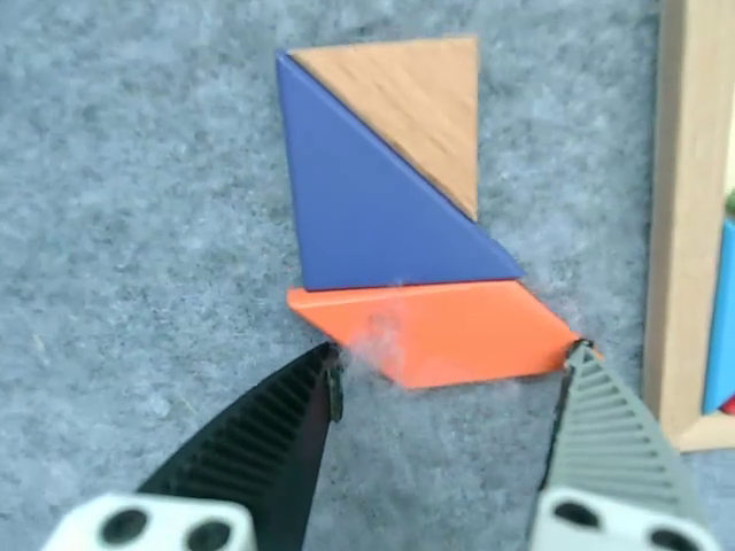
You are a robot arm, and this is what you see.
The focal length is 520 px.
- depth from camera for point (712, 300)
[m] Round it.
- Depth: 0.11 meters.
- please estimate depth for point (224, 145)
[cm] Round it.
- Around 11 centimeters.
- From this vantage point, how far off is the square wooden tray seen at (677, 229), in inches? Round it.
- Roughly 4 inches.
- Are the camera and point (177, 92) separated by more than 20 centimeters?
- nope
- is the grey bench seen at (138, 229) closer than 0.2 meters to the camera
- yep
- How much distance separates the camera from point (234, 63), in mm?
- Around 100 millimeters.
